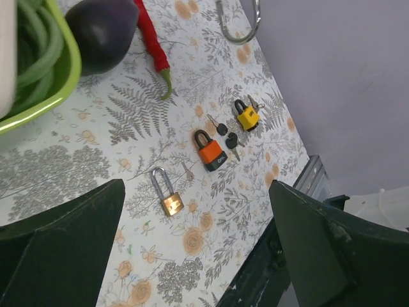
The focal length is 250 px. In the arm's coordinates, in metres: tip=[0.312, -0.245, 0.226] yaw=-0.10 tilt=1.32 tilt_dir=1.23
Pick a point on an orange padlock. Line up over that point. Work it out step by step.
Orange padlock: at (210, 151)
Going straight down, the gripper lands at: (78, 214)
Error right in the image: about 0.190 m
Error up in the image: about 0.122 m
Image right, in the arm's axes = (cos(yaw), sin(yaw)) = (cos(-0.10), sin(-0.10)) = (0.995, -0.100)
Image up, in the arm's axes = (-sin(yaw), cos(yaw)) = (0.100, 0.995)
Move = error right * image right + error up * image up = 0.190 * (0.995, -0.100) + 0.122 * (0.100, 0.995) = (0.201, 0.102) m
Target = tip + move = (0.312, -0.245) + (0.201, 0.102) = (0.513, -0.143) m
Length of the move = sqrt(0.201^2 + 0.102^2) = 0.225 m
Lined up before moving (within 0.02 m)? 0.225 >= 0.02, so no
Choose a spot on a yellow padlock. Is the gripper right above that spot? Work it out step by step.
Yellow padlock: at (246, 116)
Going straight down, the gripper lands at: (78, 214)
Error right in the image: about 0.284 m
Error up in the image: about 0.221 m
Image right, in the arm's axes = (cos(yaw), sin(yaw)) = (cos(-0.10), sin(-0.10)) = (0.995, -0.100)
Image up, in the arm's axes = (-sin(yaw), cos(yaw)) = (0.100, 0.995)
Move = error right * image right + error up * image up = 0.284 * (0.995, -0.100) + 0.221 * (0.100, 0.995) = (0.305, 0.191) m
Target = tip + move = (0.312, -0.245) + (0.305, 0.191) = (0.617, -0.054) m
Length of the move = sqrt(0.305^2 + 0.191^2) = 0.360 m
Lined up (within 0.02 m)? 0.360 >= 0.02, so no
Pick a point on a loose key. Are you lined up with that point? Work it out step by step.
Loose key: at (187, 171)
Going straight down, the gripper lands at: (78, 214)
Error right in the image: about 0.159 m
Error up in the image: about 0.084 m
Image right, in the arm's axes = (cos(yaw), sin(yaw)) = (cos(-0.10), sin(-0.10)) = (0.995, -0.100)
Image up, in the arm's axes = (-sin(yaw), cos(yaw)) = (0.100, 0.995)
Move = error right * image right + error up * image up = 0.159 * (0.995, -0.100) + 0.084 * (0.100, 0.995) = (0.167, 0.068) m
Target = tip + move = (0.312, -0.245) + (0.167, 0.068) = (0.479, -0.177) m
Length of the move = sqrt(0.167^2 + 0.068^2) = 0.180 m
Lined up (within 0.02 m)? 0.180 >= 0.02, so no
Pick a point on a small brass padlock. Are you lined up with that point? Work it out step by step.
Small brass padlock: at (167, 193)
Going straight down, the gripper lands at: (78, 214)
Error right in the image: about 0.122 m
Error up in the image: about 0.043 m
Image right, in the arm's axes = (cos(yaw), sin(yaw)) = (cos(-0.10), sin(-0.10)) = (0.995, -0.100)
Image up, in the arm's axes = (-sin(yaw), cos(yaw)) = (0.100, 0.995)
Move = error right * image right + error up * image up = 0.122 * (0.995, -0.100) + 0.043 * (0.100, 0.995) = (0.126, 0.031) m
Target = tip + move = (0.312, -0.245) + (0.126, 0.031) = (0.438, -0.214) m
Length of the move = sqrt(0.126^2 + 0.031^2) = 0.130 m
Lined up (within 0.02 m)? 0.130 >= 0.02, so no
